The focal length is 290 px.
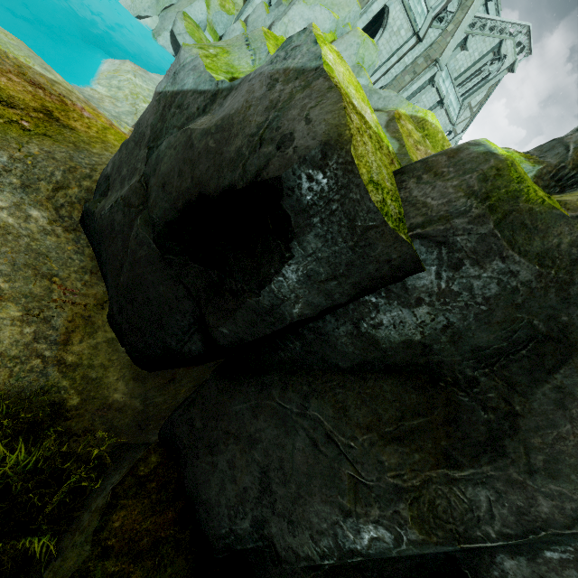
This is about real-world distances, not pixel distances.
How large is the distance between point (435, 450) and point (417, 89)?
1350 inches

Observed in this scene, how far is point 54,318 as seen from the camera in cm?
445

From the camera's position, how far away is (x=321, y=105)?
1.82m

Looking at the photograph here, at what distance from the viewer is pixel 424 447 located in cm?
220

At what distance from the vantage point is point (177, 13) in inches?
717

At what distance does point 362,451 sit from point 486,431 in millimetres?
911

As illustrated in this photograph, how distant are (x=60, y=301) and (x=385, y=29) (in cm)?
2888

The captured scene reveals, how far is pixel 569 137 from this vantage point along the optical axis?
251 centimetres

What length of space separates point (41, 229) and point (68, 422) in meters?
3.15

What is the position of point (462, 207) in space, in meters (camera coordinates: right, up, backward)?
(1.15, 0.54, -1.90)

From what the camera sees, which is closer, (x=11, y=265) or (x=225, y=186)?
(x=225, y=186)

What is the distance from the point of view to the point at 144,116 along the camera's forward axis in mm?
4348

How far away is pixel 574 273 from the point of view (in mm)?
1822

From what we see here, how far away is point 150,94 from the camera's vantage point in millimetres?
14164

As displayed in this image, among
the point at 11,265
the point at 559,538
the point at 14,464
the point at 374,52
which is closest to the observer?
the point at 559,538

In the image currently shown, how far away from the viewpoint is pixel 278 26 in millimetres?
17031

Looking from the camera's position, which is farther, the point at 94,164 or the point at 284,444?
the point at 94,164

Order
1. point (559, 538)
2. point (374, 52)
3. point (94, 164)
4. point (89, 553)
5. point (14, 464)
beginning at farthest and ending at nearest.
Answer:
point (374, 52), point (94, 164), point (14, 464), point (89, 553), point (559, 538)

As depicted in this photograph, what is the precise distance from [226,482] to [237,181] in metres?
3.14

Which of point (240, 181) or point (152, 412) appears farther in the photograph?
point (152, 412)

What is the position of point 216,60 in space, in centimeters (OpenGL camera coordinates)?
(-94, 296, -375)

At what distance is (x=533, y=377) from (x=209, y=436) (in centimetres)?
320

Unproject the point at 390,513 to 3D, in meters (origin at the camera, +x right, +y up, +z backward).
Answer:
(0.73, -1.62, -2.09)
